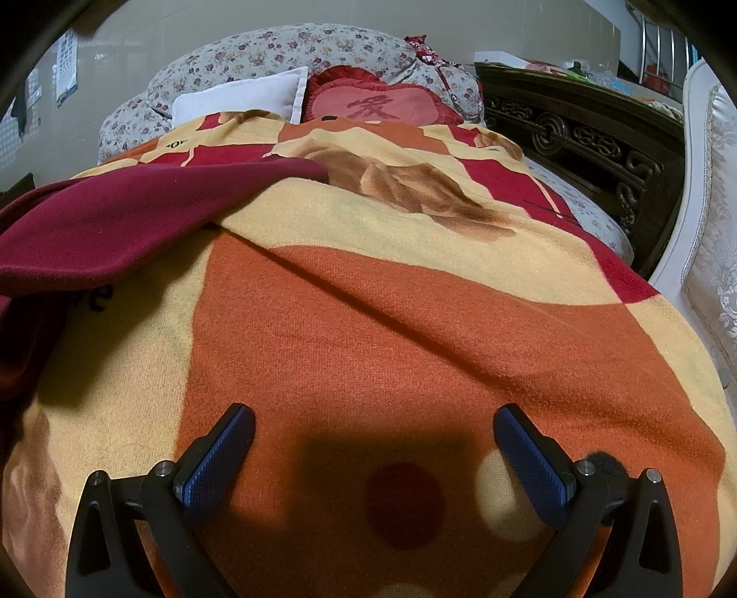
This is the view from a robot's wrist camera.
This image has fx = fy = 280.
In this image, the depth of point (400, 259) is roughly 13.1 centimetres.
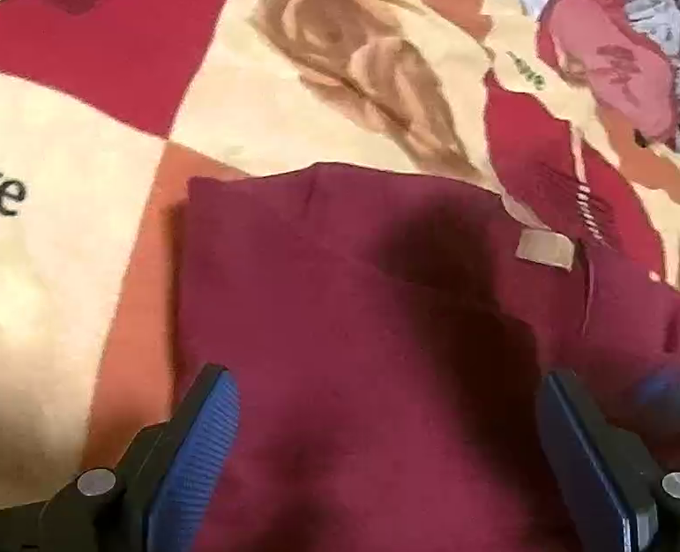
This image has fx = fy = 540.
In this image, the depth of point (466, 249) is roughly 28.4 centimetres.
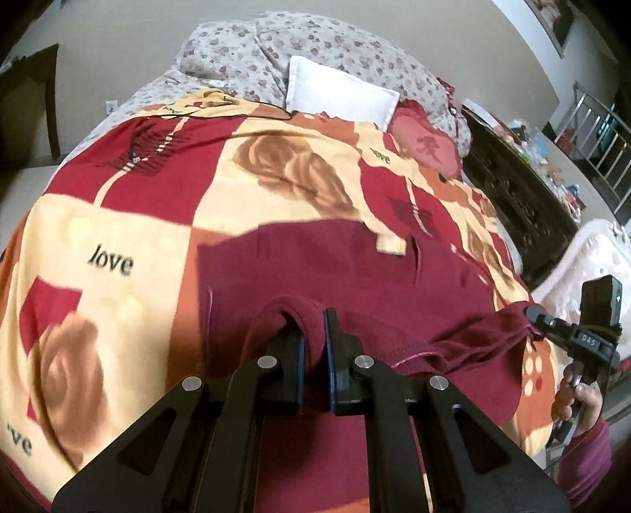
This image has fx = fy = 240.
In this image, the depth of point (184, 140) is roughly 31.2 centimetres.
